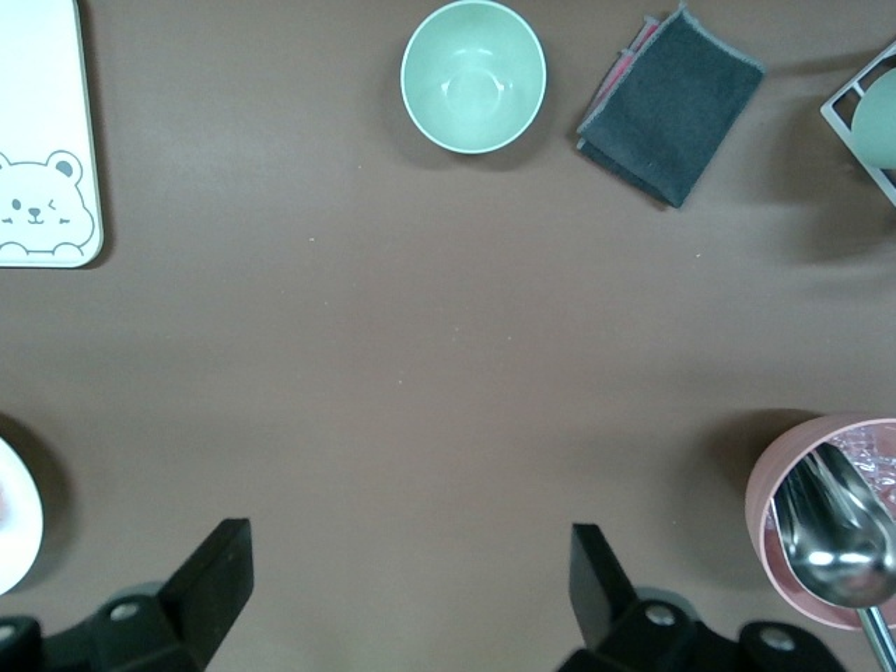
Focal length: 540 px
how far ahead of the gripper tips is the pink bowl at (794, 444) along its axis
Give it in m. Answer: 0.299 m
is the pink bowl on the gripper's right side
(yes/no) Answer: Yes
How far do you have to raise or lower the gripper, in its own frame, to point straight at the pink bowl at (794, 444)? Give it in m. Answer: Down by 0.069 m
